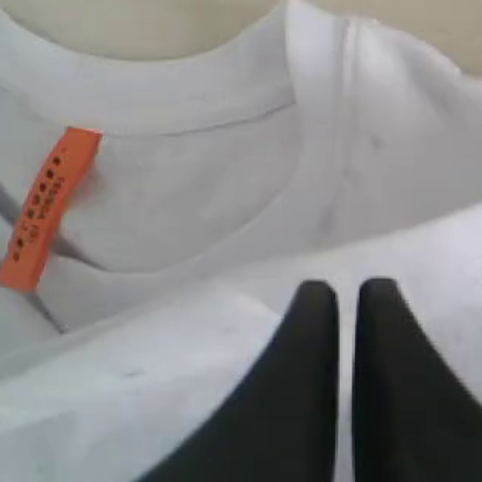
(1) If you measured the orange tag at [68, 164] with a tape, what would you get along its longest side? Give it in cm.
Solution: Best guess, 5.5cm.
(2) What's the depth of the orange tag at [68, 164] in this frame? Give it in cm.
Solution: Maybe 25.1cm.
